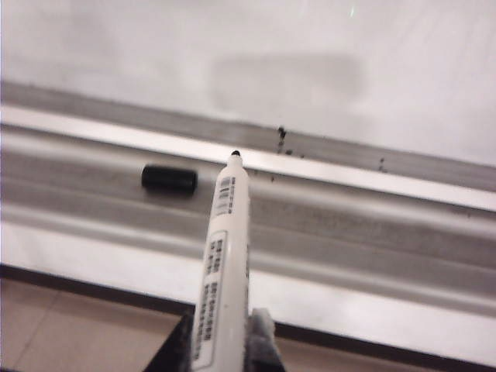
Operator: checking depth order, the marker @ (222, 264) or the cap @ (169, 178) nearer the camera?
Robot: marker
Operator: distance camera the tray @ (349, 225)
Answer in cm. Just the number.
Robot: 21.5
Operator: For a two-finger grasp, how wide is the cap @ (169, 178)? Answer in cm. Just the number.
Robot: 1.9
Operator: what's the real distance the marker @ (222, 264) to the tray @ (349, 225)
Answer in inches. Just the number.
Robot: 5.1
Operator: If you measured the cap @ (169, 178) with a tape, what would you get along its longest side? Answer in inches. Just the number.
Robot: 1.3
